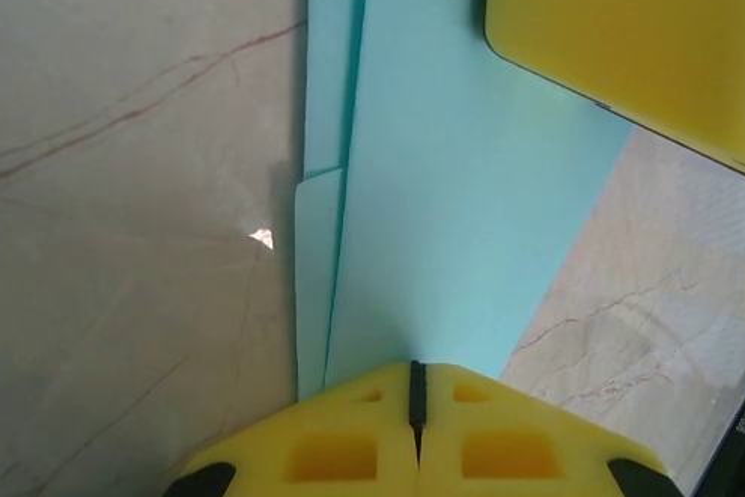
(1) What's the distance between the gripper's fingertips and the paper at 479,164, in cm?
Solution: It measures 3.8 cm.
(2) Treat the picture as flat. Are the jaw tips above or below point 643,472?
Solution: The jaw tips appear above point 643,472 in the picture.
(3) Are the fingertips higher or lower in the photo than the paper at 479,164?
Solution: The fingertips are lower in the photo.
